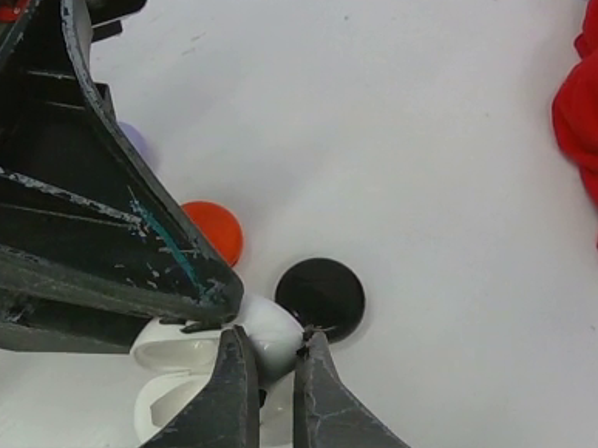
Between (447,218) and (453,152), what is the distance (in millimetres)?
53

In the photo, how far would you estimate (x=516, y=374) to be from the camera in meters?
0.319

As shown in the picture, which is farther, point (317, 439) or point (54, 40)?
point (54, 40)

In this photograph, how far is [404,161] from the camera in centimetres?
39.3

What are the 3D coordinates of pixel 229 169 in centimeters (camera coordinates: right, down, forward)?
(-4.4, -3.4, 38.4)

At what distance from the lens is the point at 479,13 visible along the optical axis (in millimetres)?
473

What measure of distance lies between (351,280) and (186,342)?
0.188m

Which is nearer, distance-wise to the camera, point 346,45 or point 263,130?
point 263,130

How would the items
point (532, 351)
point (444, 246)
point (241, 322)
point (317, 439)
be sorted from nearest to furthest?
1. point (317, 439)
2. point (241, 322)
3. point (532, 351)
4. point (444, 246)

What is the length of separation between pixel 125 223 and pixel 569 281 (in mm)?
284

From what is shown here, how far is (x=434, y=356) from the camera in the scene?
322 mm

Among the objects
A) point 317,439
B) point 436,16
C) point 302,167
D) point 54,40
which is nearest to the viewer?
point 317,439

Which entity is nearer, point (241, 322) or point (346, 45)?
point (241, 322)

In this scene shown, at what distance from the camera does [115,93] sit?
1.359 ft

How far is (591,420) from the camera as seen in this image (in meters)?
0.307

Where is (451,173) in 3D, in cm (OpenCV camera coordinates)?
(9.7, -3.1, 39.0)

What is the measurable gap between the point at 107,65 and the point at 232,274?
32.4cm

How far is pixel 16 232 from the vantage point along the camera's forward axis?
0.486 feet

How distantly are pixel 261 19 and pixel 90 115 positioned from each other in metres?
0.318

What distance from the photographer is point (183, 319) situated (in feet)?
0.482

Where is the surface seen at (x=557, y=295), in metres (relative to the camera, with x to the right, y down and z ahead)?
(0.148, 0.042, 0.346)

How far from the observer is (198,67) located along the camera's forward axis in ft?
1.414

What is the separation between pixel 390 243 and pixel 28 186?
0.244 metres
